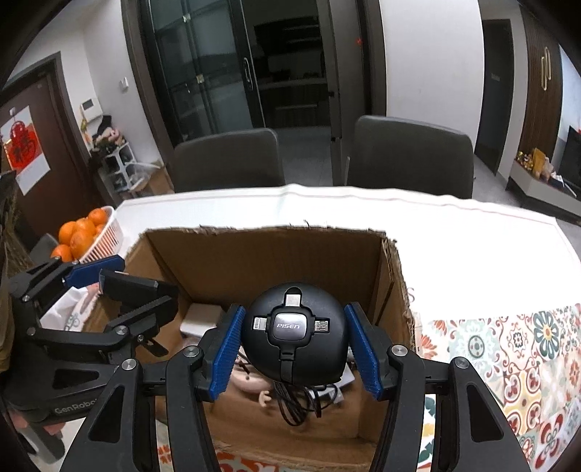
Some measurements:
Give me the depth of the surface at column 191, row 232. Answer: 17.8 centimeters
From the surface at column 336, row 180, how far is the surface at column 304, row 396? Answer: 160.9 centimeters
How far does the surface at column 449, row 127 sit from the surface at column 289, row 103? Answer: 235.5 centimeters
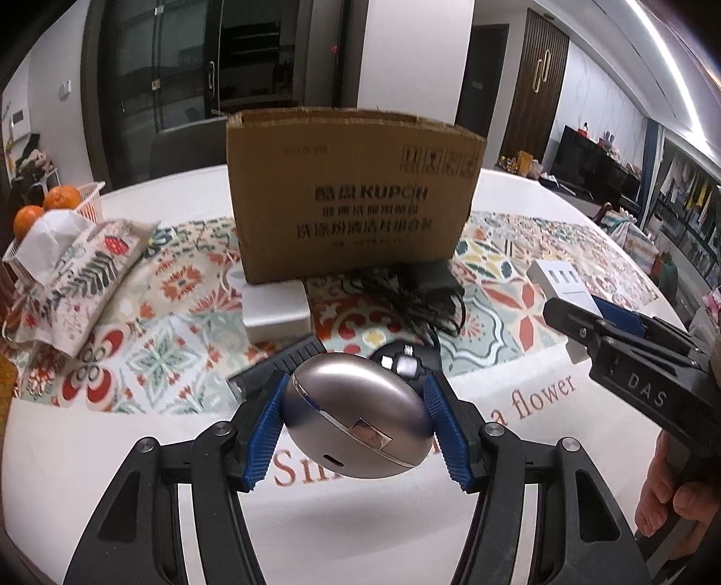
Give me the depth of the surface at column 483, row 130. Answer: 237.6 centimeters
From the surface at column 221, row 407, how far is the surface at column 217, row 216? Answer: 29.7 centimeters
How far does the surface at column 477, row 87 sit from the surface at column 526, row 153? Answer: 112.8 centimeters
